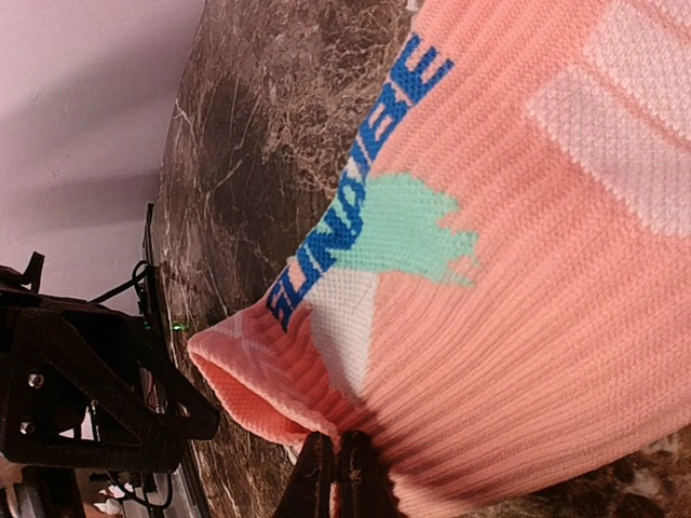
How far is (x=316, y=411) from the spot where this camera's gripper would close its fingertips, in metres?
0.012

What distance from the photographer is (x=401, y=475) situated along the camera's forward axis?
3.01 inches

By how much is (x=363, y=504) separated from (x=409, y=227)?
0.184ft

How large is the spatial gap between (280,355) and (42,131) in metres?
0.481

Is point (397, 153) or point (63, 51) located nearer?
point (397, 153)

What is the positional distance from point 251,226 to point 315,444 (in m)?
0.106

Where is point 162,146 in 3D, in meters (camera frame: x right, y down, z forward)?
(-0.234, -0.154, 0.448)

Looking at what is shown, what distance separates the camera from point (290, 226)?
0.133 meters

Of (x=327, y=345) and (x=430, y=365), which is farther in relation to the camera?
(x=327, y=345)

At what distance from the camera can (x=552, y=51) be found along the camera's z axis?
0.045m

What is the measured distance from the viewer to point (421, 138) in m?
0.068

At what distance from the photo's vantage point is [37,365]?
10.3 cm

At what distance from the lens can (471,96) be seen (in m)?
0.058

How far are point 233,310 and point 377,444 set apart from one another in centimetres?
11.9

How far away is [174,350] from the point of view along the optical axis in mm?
323

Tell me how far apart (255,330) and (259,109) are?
107 millimetres

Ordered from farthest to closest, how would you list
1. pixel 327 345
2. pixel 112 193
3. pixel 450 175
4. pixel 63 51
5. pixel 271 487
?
1. pixel 112 193
2. pixel 63 51
3. pixel 271 487
4. pixel 327 345
5. pixel 450 175

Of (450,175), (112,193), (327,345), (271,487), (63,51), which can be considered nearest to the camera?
(450,175)

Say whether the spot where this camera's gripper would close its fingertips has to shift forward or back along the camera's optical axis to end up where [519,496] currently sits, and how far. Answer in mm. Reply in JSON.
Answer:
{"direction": "back", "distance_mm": 37}

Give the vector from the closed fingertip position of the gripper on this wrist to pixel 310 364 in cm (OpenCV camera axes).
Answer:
(-0.7, -2.3, 0.6)

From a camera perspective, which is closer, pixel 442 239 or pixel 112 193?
pixel 442 239

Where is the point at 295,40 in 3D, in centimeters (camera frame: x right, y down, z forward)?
(-1.7, -9.2, 13.6)

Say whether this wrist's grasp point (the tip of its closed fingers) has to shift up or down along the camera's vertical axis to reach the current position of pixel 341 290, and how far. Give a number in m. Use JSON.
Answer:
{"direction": "up", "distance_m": 0.044}

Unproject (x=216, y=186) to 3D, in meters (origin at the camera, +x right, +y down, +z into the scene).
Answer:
(-0.071, -0.044, 0.212)

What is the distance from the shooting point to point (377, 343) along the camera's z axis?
81 mm

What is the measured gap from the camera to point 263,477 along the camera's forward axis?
156 millimetres
